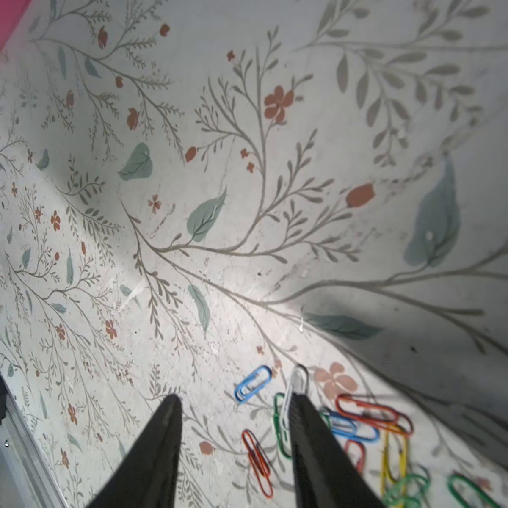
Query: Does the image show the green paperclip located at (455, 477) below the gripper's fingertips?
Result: Yes.
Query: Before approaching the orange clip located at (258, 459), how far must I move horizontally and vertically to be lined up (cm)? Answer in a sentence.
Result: The offset is 0.9 centimetres to the right and 6.2 centimetres down.
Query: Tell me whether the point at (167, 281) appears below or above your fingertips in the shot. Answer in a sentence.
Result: The point at (167, 281) appears above the fingertips in the shot.
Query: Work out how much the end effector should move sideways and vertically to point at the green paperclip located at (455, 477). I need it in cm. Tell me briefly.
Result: I'd say 7.0 centimetres to the right and 1.6 centimetres down.
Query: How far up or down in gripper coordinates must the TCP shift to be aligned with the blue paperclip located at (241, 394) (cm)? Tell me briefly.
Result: Move 3.6 centimetres down.
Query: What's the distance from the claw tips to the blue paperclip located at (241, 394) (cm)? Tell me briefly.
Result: The blue paperclip located at (241, 394) is 5.0 centimetres away.
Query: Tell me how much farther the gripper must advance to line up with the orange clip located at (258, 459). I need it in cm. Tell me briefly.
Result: 2.0 centimetres in the pointing direction.
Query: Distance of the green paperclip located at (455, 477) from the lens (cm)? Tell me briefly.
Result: 9.3 centimetres, roughly.
